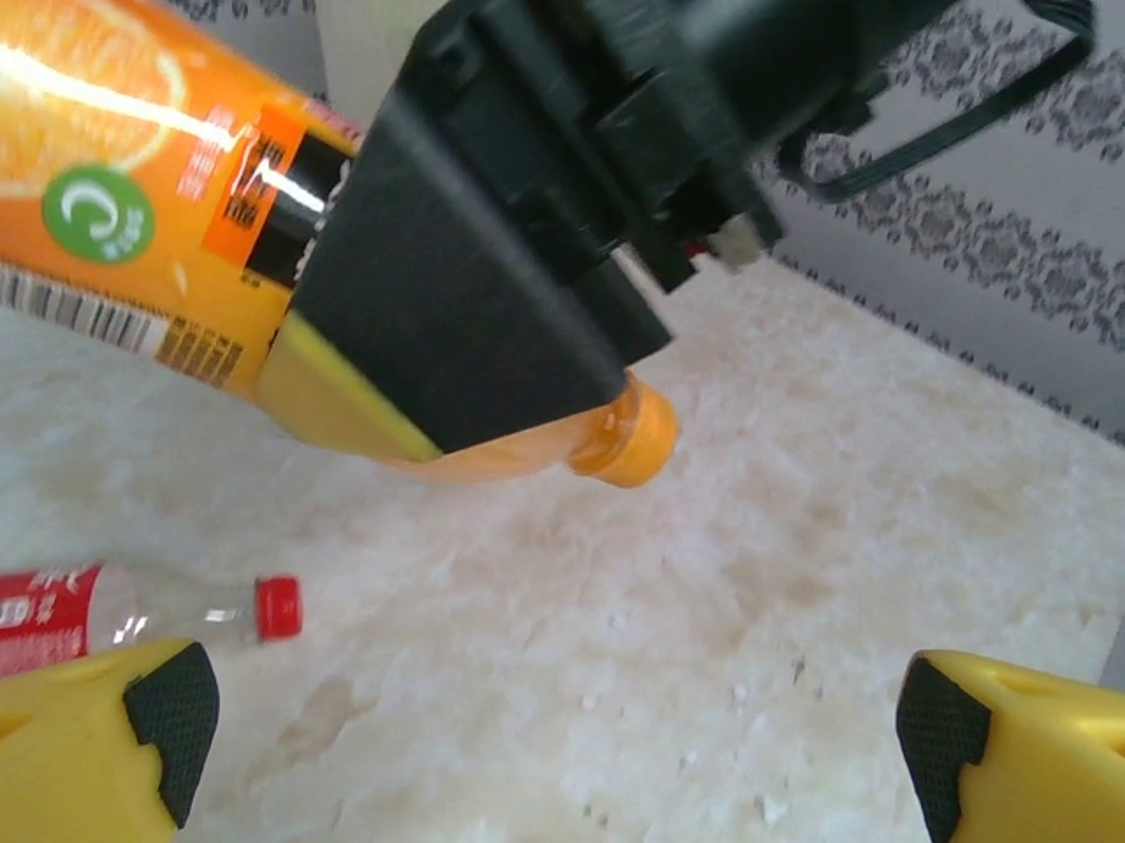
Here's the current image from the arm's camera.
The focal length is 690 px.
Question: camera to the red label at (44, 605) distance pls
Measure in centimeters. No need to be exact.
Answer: Roughly 28 centimeters.

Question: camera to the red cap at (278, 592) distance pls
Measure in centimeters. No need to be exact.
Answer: Roughly 33 centimeters.

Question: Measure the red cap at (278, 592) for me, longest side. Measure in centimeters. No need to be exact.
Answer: Best guess, 3 centimeters.

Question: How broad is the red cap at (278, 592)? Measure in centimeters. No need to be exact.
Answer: 2 centimeters

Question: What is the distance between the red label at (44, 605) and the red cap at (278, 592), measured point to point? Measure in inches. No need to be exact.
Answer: Roughly 4 inches in a straight line.

